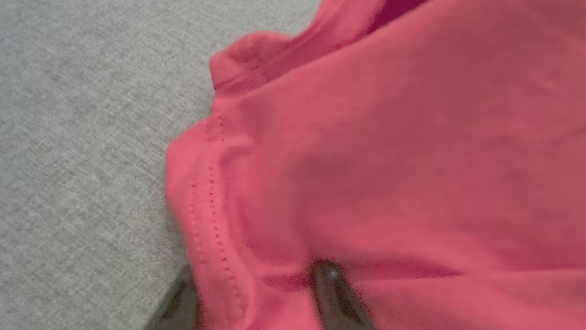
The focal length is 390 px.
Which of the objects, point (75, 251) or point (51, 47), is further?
point (51, 47)

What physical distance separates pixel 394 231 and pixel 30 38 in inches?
5.70

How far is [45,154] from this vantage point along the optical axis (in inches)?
4.29

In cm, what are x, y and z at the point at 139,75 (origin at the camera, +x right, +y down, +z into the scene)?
(-5.4, -3.1, 14.0)

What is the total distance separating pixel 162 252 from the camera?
95 mm

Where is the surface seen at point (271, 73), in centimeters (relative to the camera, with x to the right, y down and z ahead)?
(-0.7, -2.7, 12.6)

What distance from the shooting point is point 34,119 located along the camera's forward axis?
0.117 meters

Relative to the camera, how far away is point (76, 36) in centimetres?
14.9

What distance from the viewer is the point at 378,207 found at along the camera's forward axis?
0.099 meters

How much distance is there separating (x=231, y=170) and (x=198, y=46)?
0.072 meters

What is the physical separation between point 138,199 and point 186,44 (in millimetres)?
77

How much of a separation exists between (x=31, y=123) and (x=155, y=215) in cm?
5.3

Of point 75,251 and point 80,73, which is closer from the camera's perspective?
point 75,251

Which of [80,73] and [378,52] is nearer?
[378,52]

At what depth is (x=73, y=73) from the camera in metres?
0.134

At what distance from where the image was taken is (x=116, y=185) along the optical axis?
10.6cm

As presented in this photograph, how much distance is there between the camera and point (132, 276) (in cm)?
9.0

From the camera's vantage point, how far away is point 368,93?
0.101m

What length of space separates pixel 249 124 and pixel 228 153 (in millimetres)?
10

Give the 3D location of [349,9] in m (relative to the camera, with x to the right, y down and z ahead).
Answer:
(0.015, -0.042, 0.119)
